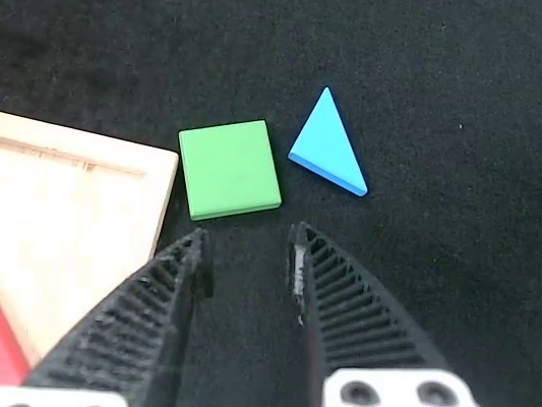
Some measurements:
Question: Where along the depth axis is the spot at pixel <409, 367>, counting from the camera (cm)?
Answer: 9.0

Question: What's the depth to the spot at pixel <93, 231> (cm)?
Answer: 17.5

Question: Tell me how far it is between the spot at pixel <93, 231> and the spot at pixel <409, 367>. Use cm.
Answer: 12.9

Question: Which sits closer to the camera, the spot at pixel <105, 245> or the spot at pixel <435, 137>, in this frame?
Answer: spot at pixel <105, 245>

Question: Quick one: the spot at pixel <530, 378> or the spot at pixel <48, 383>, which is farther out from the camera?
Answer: spot at pixel <530, 378>

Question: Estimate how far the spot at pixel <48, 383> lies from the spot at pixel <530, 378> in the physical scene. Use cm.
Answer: 17.0

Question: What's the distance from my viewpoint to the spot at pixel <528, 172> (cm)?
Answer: 20.1

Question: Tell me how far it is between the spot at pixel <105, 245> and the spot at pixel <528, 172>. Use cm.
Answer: 17.6

